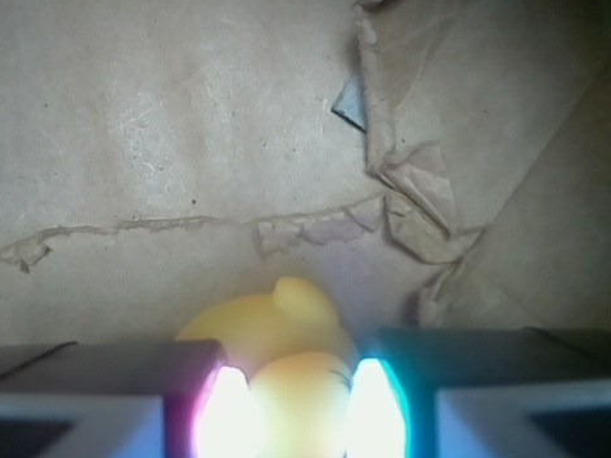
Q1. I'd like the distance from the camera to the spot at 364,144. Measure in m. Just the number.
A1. 0.080

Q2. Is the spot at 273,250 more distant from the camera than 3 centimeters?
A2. Yes.

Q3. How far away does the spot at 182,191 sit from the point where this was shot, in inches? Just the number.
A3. 3.0

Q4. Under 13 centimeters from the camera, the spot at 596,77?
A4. Yes.

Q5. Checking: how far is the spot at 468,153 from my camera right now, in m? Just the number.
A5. 0.081

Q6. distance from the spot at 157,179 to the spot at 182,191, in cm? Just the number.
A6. 0.5

